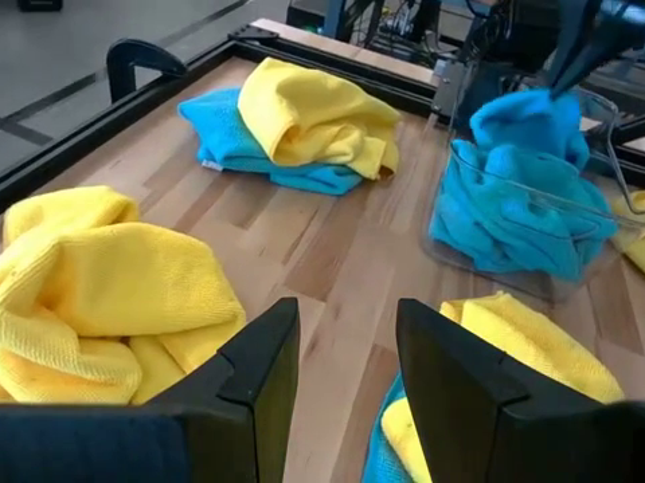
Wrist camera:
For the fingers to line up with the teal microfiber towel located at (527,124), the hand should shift 0.197 metres right.
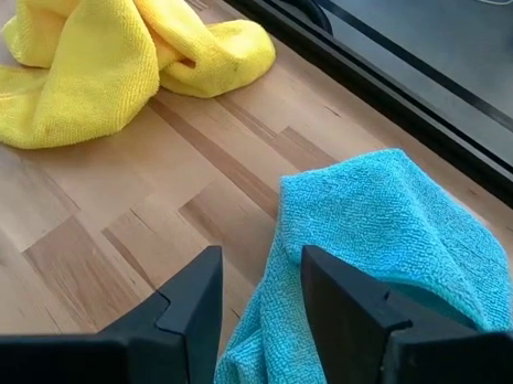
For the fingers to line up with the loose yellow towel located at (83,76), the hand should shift 0.114 metres left.
